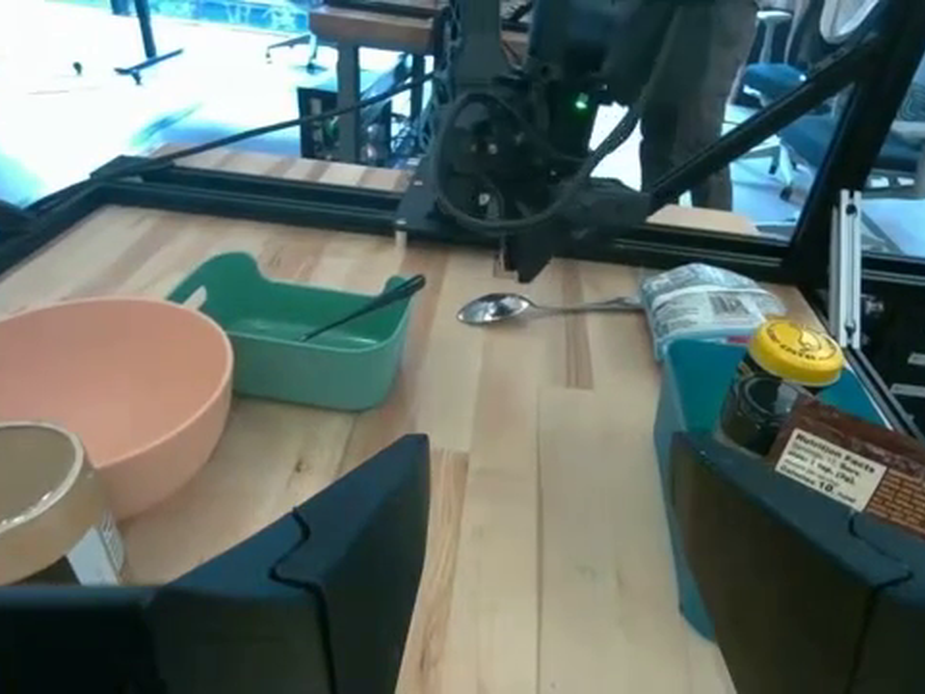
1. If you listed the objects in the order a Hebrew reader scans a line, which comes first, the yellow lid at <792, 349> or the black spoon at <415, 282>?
The yellow lid.
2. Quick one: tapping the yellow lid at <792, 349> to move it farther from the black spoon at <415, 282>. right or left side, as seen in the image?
Left.
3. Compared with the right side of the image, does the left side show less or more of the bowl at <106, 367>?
More.
